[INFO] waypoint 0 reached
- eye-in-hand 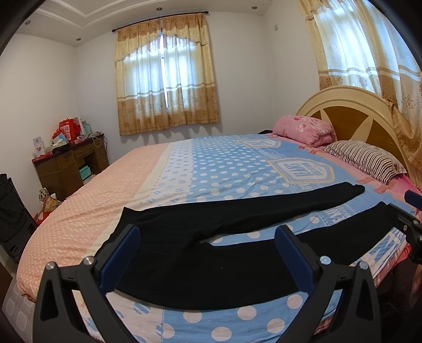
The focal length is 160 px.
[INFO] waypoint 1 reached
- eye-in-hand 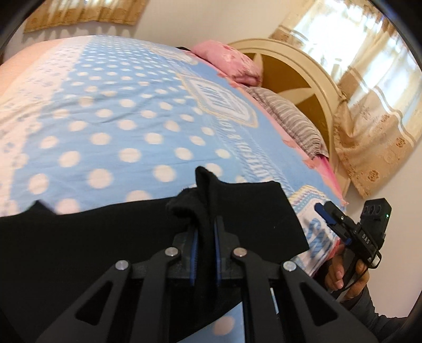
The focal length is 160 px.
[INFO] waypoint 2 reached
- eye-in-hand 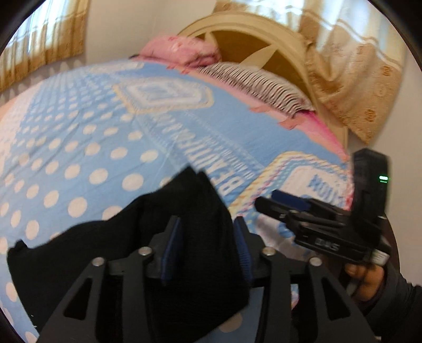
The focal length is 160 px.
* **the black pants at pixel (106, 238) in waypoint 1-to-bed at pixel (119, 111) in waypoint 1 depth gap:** 13 cm.
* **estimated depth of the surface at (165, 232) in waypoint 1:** 15 cm.
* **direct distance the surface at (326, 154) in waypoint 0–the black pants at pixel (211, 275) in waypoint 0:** 99 cm.
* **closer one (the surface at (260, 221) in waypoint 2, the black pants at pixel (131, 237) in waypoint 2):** The black pants at pixel (131, 237) in waypoint 2.
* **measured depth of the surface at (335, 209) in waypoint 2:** 16 cm.
